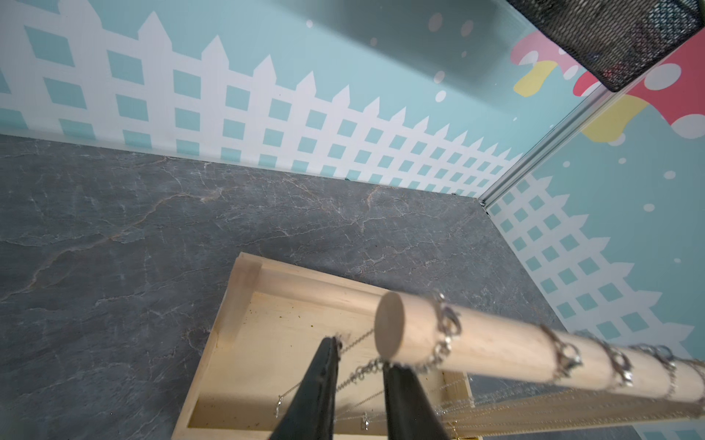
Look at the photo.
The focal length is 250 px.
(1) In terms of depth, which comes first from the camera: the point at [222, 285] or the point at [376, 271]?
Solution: the point at [222, 285]
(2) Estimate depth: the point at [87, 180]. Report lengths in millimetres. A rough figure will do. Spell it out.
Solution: two hundred eighty-one millimetres
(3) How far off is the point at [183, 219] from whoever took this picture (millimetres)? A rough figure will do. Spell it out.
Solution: three hundred five millimetres
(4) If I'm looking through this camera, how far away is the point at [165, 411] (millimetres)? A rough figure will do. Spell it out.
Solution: two hundred four millimetres
